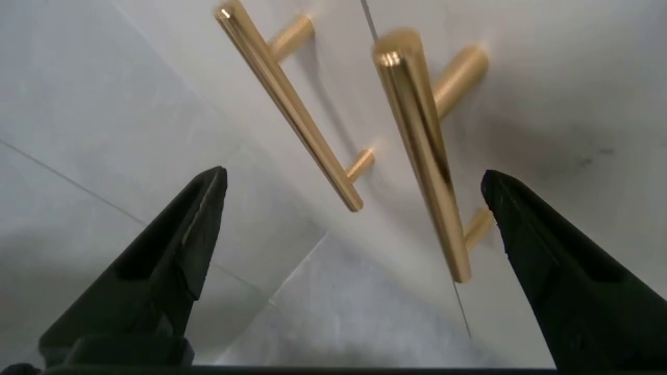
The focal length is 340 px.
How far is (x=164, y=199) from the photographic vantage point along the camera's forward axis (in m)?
0.55
